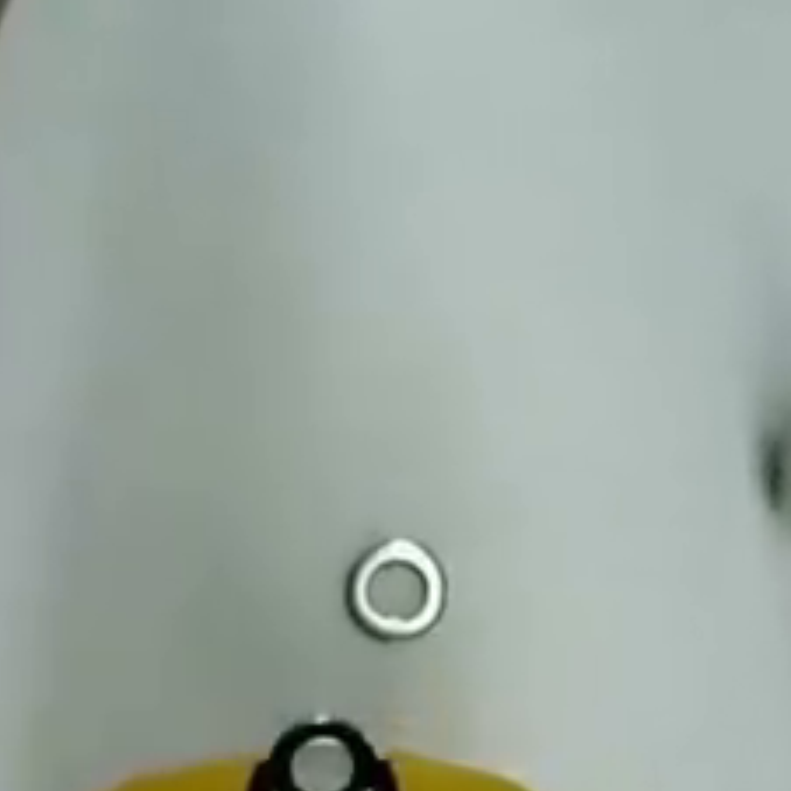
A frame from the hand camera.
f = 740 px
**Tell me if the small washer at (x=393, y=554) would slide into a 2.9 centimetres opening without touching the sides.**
yes

